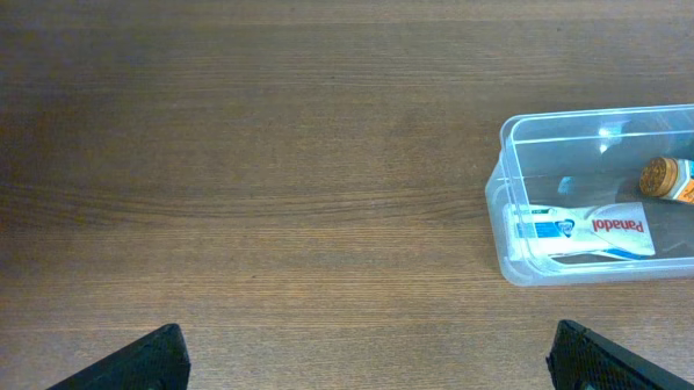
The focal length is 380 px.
the container located at (576, 154) distance from fingertips: 342 millimetres.
